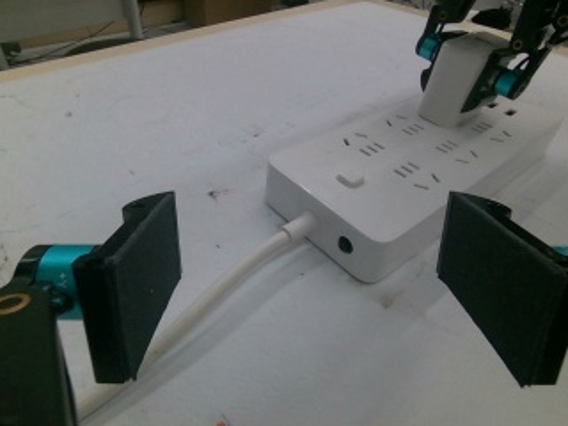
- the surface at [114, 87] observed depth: 33.7 cm.
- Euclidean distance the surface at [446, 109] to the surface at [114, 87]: 27.4 cm.
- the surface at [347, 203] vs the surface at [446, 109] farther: The surface at [446, 109].
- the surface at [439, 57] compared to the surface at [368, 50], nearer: The surface at [439, 57].
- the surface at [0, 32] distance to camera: 147.6 cm.
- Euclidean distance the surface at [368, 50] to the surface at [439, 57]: 23.2 cm.
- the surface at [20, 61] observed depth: 200.3 cm.
